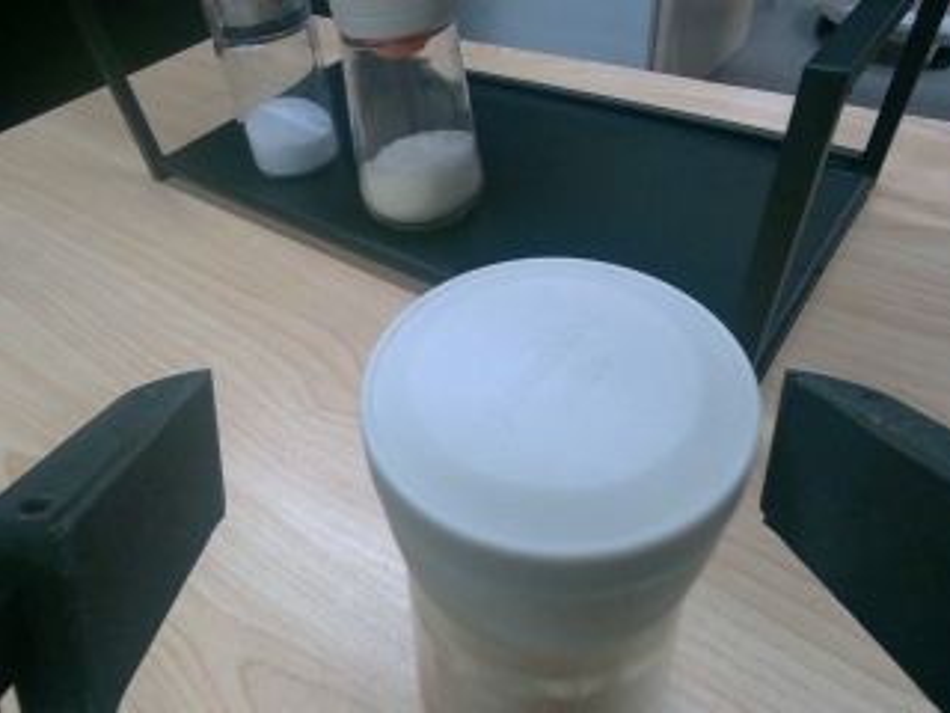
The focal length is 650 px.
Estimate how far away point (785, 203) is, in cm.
17.6
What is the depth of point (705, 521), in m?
0.08
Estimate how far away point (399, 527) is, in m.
0.09
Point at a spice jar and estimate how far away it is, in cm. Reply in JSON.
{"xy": [417, 152], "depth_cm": 32.1}
